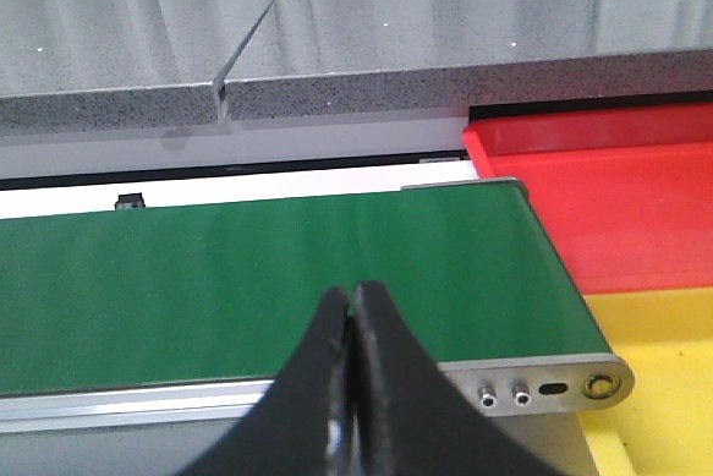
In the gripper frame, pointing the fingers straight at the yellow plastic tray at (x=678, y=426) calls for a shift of 0.155 m right and 0.148 m down.
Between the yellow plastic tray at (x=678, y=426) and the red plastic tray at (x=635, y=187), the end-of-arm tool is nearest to the yellow plastic tray.
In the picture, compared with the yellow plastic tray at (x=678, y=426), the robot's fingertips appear higher.
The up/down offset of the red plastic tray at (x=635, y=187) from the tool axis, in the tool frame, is 0.117 m down.
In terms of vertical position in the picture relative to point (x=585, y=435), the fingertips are further up.
